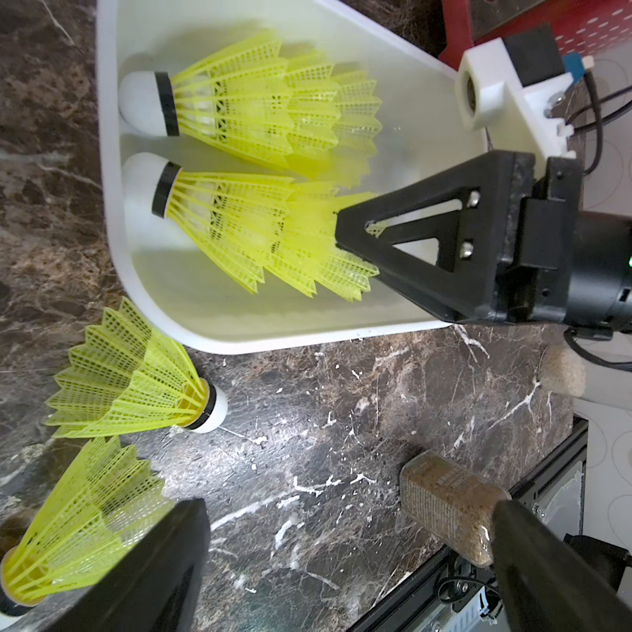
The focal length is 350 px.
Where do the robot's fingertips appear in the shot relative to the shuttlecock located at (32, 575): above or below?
Above.

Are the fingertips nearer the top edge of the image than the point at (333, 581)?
Yes.

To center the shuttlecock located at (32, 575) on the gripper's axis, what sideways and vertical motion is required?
Left: 135 millimetres / down: 73 millimetres.

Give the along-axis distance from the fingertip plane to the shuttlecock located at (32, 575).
25 millimetres.

